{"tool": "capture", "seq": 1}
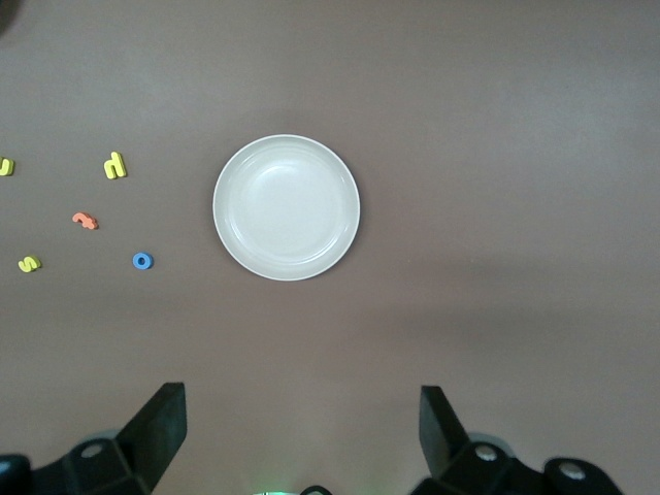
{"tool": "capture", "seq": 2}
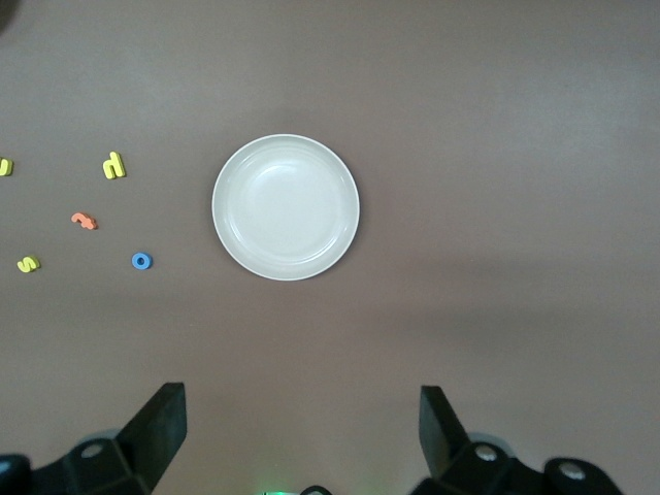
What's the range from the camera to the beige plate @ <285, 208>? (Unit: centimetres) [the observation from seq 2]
Depth: 55.8 cm.

